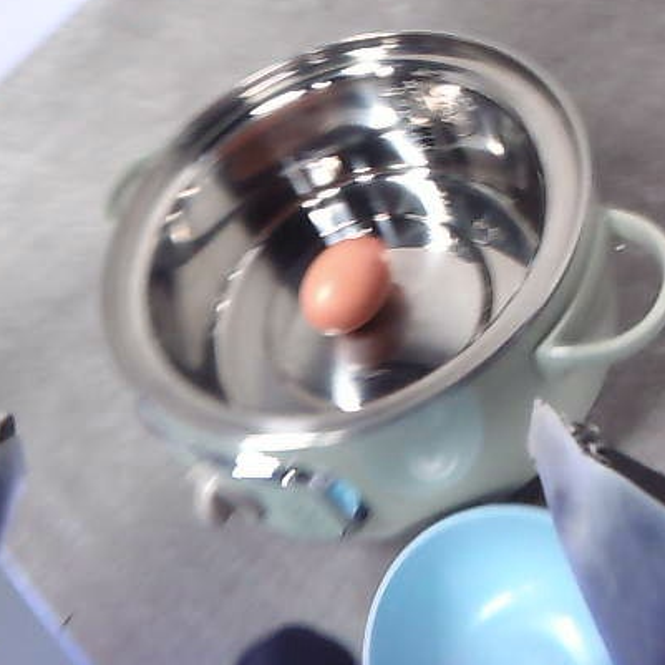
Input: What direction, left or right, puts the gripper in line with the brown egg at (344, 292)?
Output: The brown egg at (344, 292)? right.
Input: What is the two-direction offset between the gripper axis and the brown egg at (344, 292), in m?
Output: Move the gripper 0.031 m right and 0.067 m down.
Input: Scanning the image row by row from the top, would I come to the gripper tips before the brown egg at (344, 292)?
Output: No.
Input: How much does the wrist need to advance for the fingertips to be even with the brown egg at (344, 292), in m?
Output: About 0.241 m, forward only.
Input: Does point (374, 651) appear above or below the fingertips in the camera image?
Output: Point (374, 651) appears below the fingertips in the camera image.
